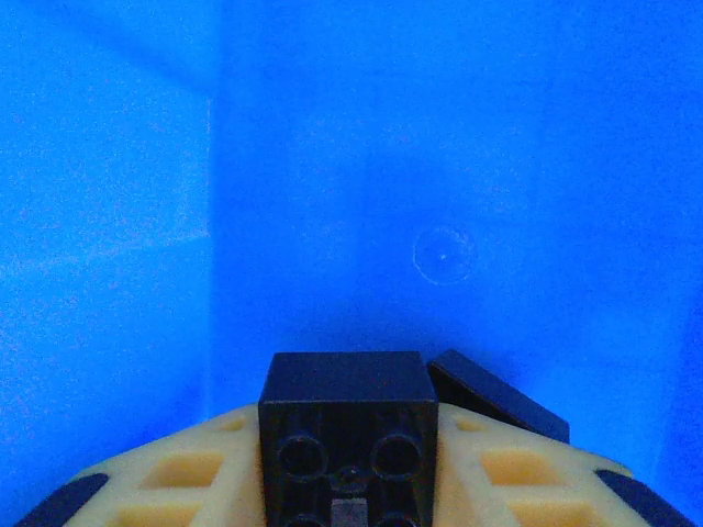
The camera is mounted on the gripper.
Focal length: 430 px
### gap between jaw tips and the black lego cube seen at (347, 384) (centimetres)?
1.9 centimeters.

